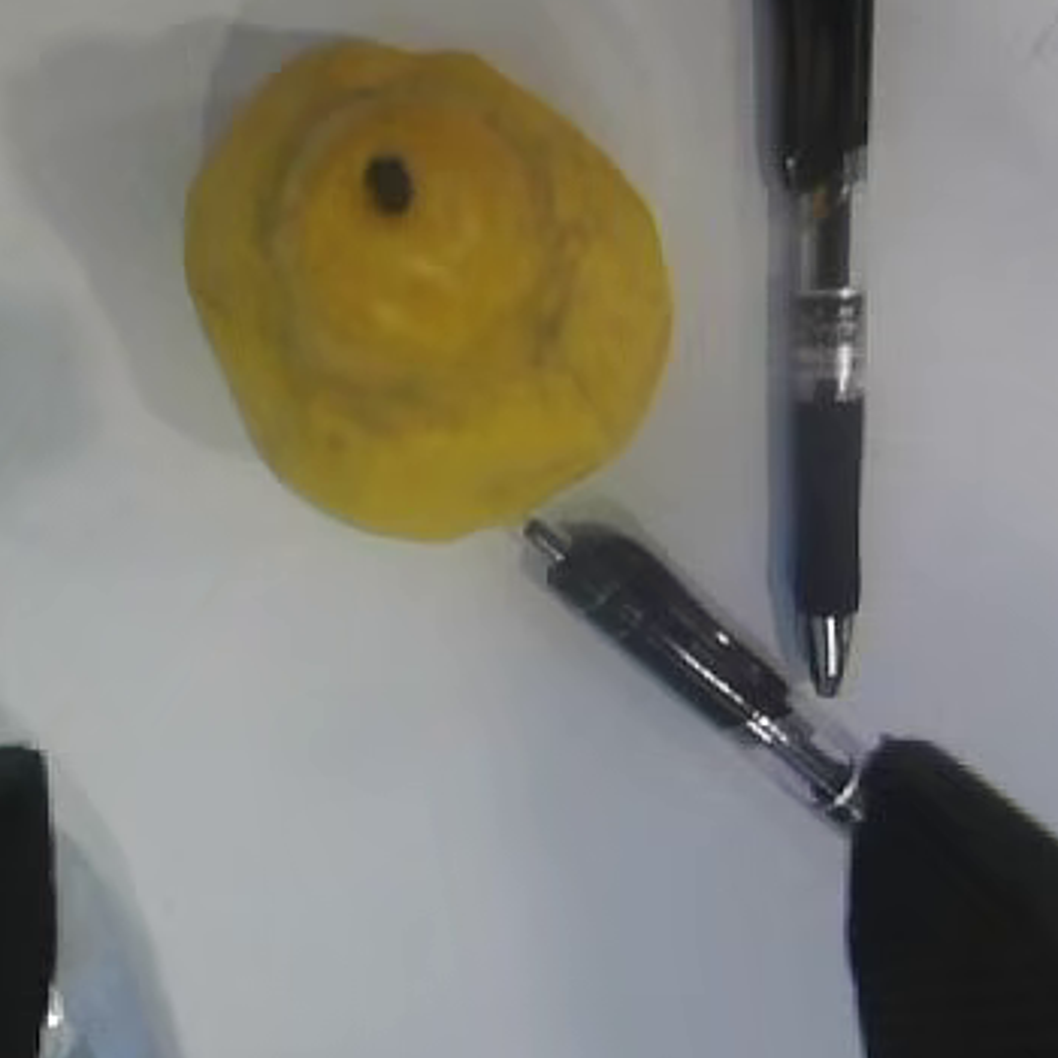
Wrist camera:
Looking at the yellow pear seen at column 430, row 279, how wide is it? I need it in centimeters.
around 7.0 centimeters
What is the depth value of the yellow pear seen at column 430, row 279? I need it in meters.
around 0.170 meters
